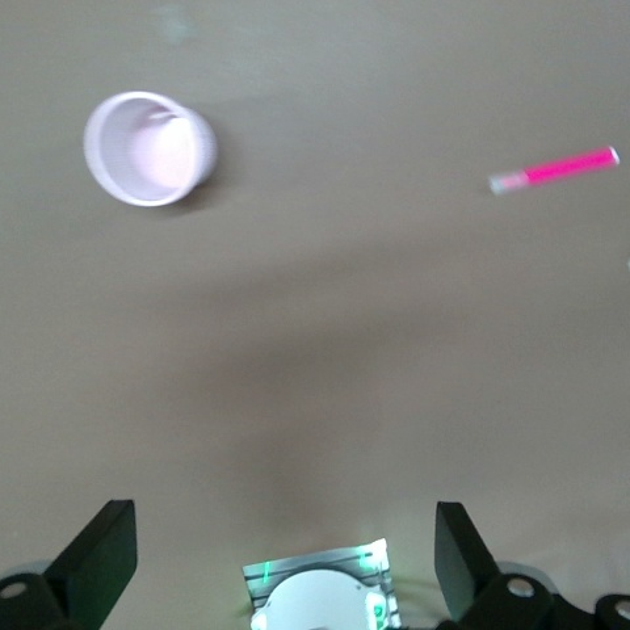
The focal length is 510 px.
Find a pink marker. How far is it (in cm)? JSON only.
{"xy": [601, 158], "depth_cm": 52.2}
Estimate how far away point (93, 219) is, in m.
0.517
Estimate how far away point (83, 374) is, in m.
0.574
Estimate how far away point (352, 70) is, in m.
0.482
